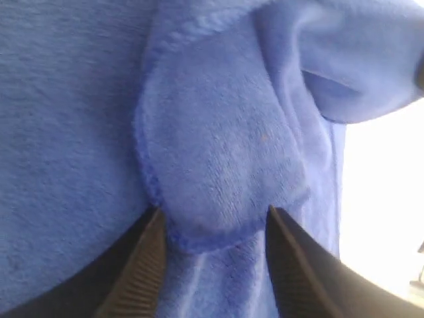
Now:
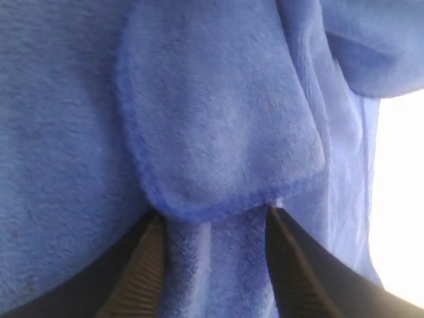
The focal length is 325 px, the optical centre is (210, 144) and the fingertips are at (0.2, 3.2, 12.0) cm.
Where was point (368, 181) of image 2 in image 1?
[338, 195]
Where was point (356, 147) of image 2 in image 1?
[326, 164]
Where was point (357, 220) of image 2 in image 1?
[328, 231]
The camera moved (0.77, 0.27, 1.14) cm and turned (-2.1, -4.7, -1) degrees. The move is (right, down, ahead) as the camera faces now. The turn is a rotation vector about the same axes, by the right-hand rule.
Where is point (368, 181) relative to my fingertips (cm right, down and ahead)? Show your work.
Same point in image 1: (338, 195)
Lens distortion: small
Without the rotation = (338, 195) rotated by (2.1, 4.7, 1) degrees = (368, 187)
Disparity in y = 187 − 181 = 6 px, too small to triangulate
Depth by eye ≈ 23.7 cm
Right of the camera = (x − centre x) × depth ÷ focal length = (368 − 210) × 23.7 ÷ 325 = 11.5 cm
Down from the camera = (y − centre y) × depth ÷ focal length = (181 − 144) × 23.7 ÷ 325 = 2.7 cm
From the fingertips = (right, down, depth) − fingertips = (11.5, 2.7, 23.7) − (0.2, 3.2, 12.0) = (11.3, -0.5, 11.7) cm
Between the fingers? no
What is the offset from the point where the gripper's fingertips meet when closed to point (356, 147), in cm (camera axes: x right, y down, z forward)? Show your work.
Same point in image 1: (326, 164)
Lens distortion: small
Without the rotation = (326, 164) rotated by (2.1, 4.7, 1) degrees = (357, 155)
Disparity in y = 155 − 147 = 8 px, too small to triangulate
Depth by eye ≈ 20.4 cm
Right of the camera = (x − centre x) × depth ÷ focal length = (356 − 210) × 20.4 ÷ 325 = 9.2 cm
Down from the camera = (y − centre y) × depth ÷ focal length = (147 − 144) × 20.4 ÷ 325 = 0.2 cm
From the fingertips = (right, down, depth) − fingertips = (9.2, 0.2, 20.4) − (0.2, 3.2, 12.0) = (9.0, -3.0, 8.4) cm
Between the fingers? no
